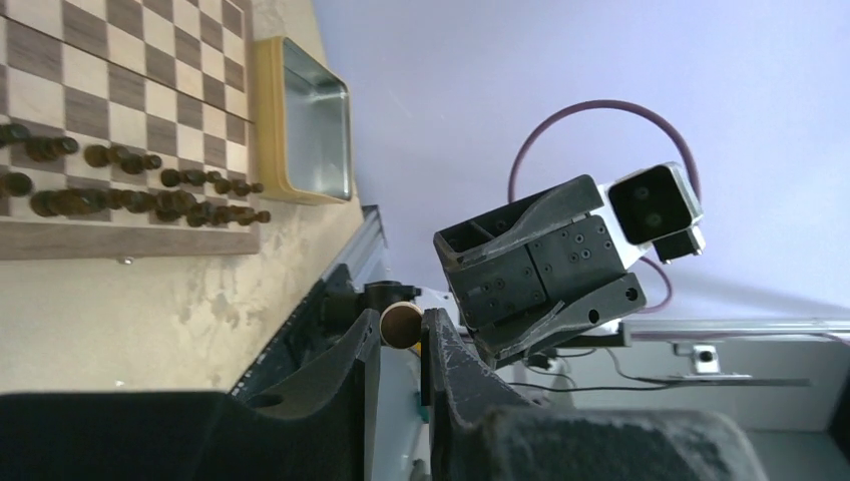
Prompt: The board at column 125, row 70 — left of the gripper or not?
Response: yes

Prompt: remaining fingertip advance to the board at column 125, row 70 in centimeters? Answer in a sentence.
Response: In the pointing direction, the distance still to close between the jaws and the board at column 125, row 70 is 23.8cm.

